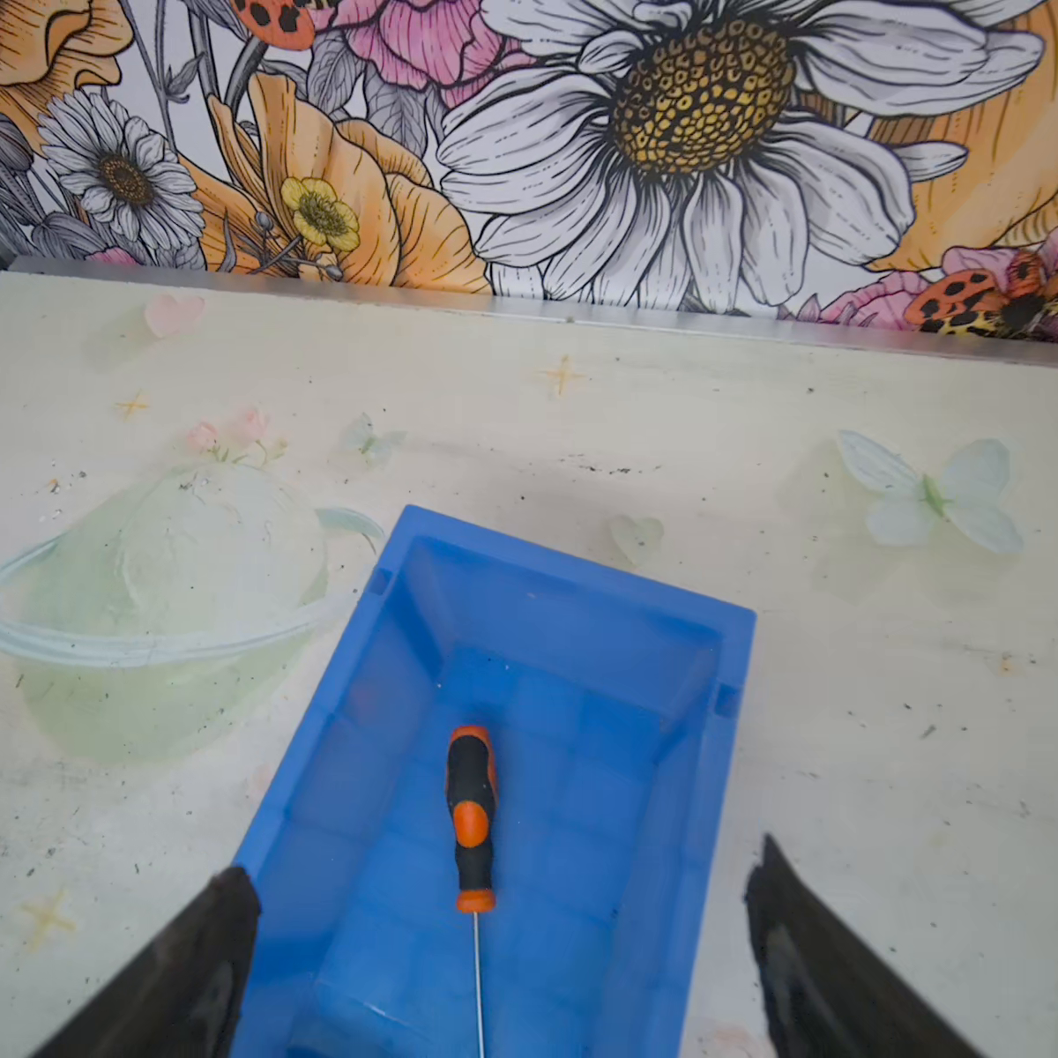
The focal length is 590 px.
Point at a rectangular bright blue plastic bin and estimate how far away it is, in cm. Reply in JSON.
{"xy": [598, 663], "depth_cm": 29.8}
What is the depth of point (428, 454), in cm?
39.9
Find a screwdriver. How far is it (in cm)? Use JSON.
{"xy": [468, 747], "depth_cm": 30.2}
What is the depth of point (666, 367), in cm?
41.9
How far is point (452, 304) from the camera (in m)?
0.454
